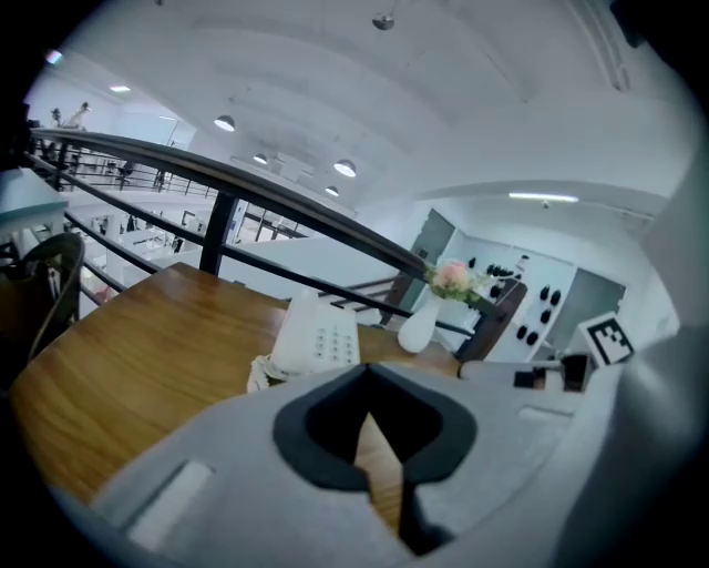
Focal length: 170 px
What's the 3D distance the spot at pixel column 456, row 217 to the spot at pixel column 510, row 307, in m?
3.800 metres
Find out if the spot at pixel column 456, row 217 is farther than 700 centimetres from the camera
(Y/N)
N
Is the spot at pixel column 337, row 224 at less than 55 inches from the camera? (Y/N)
Y
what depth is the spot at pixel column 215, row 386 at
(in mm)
209 millimetres
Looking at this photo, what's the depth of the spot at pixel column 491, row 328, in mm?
1206 millimetres
